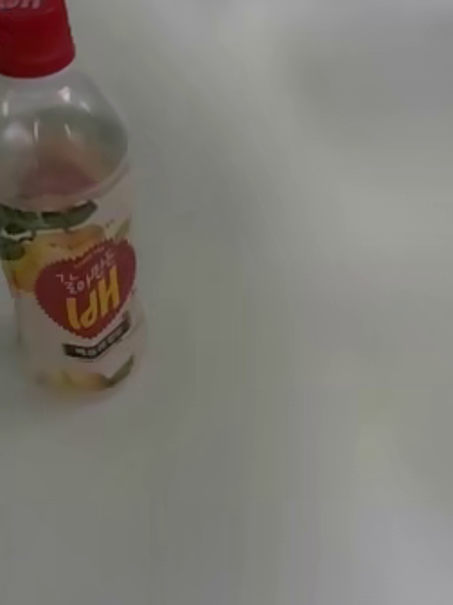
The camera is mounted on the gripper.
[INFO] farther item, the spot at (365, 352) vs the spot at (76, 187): spot at (365, 352)
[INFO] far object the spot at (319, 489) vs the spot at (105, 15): spot at (105, 15)
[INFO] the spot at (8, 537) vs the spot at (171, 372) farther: spot at (171, 372)
